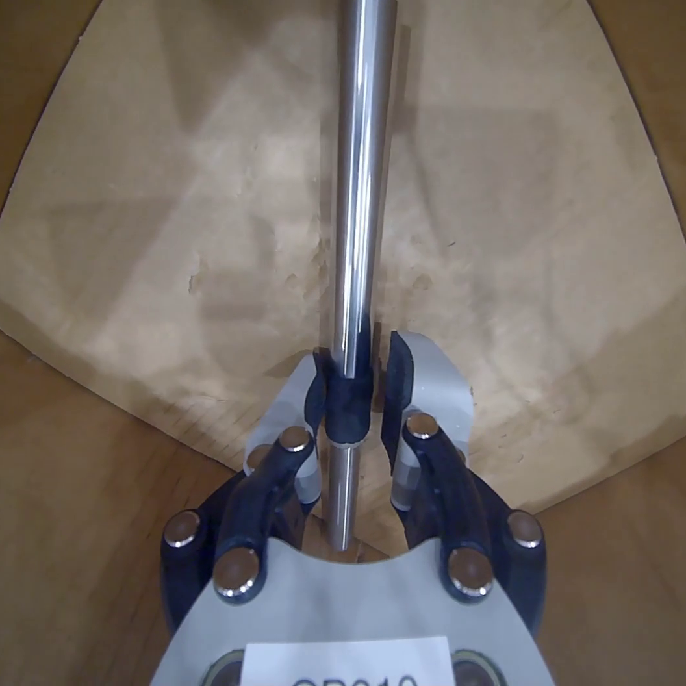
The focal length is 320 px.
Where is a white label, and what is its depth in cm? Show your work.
Position in the image: (405, 660)
Endpoints: (243, 661), (451, 661)
Size in the image = 451 - 243 = 208 px
Actual size: about 3.2 cm
Depth = focal length * actual size / size in the image = 320 * 3.2 / 208 = 4.9 cm
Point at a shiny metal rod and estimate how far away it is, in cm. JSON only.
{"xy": [368, 39], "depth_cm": 6.9}
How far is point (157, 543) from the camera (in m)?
0.117
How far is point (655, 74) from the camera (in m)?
0.073
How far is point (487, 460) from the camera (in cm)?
16.5
